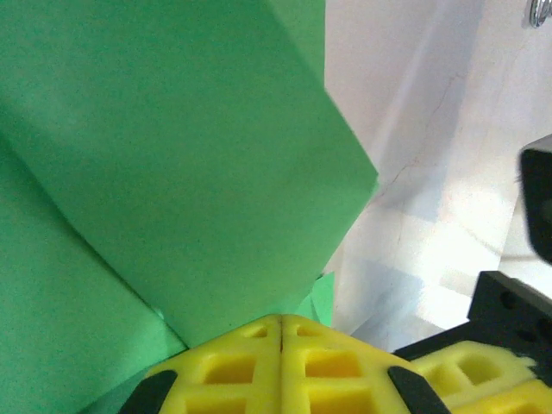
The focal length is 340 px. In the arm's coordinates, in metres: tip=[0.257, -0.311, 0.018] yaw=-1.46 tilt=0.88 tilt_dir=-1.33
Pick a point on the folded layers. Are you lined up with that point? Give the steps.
Folded layers: at (172, 172)
Where the gripper would land, going straight down: (277, 330)
Gap right in the image ≈ -0.026 m
Gap up in the image ≈ 0.051 m
Image right, in the arm's axes = (cos(yaw), sin(yaw)) = (cos(-1.46), sin(-1.46)) = (0.111, -0.994)
Image up, in the arm's axes = (-sin(yaw), cos(yaw)) = (0.994, 0.111)
Move = gap right × image right + gap up × image up = -0.026 × (0.111, -0.994) + 0.051 × (0.994, 0.111) = (0.048, 0.032) m
New position = tip + move = (0.257, -0.311) + (0.048, 0.032) = (0.305, -0.279) m
Length of the move = √(0.048² + 0.032²) = 0.058 m
Lined up (within 0.02 m)? 0.058 ≥ 0.02, so no
